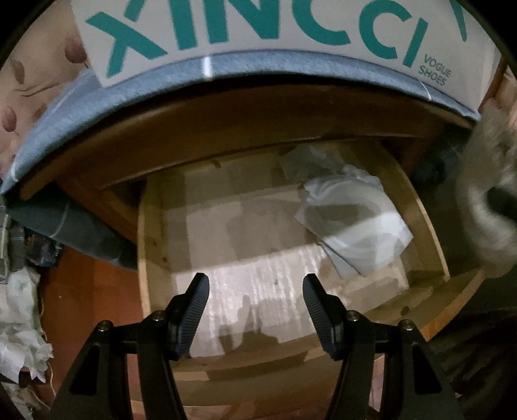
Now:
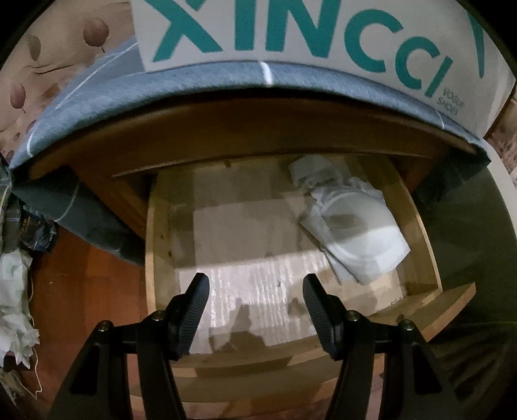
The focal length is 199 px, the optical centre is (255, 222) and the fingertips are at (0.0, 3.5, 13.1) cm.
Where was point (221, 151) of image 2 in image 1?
[199, 152]
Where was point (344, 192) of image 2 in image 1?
[339, 181]
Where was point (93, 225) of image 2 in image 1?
[88, 237]
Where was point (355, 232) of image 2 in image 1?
[353, 222]
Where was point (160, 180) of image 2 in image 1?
[150, 187]
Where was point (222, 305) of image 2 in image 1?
[220, 307]
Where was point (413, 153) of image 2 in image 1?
[404, 134]
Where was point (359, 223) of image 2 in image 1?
[356, 213]
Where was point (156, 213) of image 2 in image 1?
[147, 220]
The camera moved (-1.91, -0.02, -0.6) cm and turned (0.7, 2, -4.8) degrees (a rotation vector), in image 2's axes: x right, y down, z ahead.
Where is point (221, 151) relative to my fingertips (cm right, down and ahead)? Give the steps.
Match in image 1: (199, 152)
Lens distortion: too large to triangulate
Depth: about 14.0 cm
Right of the camera: about -2.5 cm
Down from the camera: about -5.3 cm
From the fingertips = (right, down, depth) - fingertips = (-2.5, -5.3, 14.0) - (0.0, 3.5, 13.1) = (-2.5, -8.8, 0.9) cm
Would the fingertips close on that exact spot? no
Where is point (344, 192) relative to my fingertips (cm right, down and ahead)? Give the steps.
Match in image 1: (339, 181)
Lens distortion: too large to triangulate
Depth: about 27.5 cm
Right of the camera: about 13.5 cm
Down from the camera: about -4.6 cm
From the fingertips = (right, down, depth) - fingertips = (13.5, -4.6, 27.5) - (0.0, 3.5, 13.1) = (13.5, -8.1, 14.4) cm
Would the fingertips close on that exact spot? no
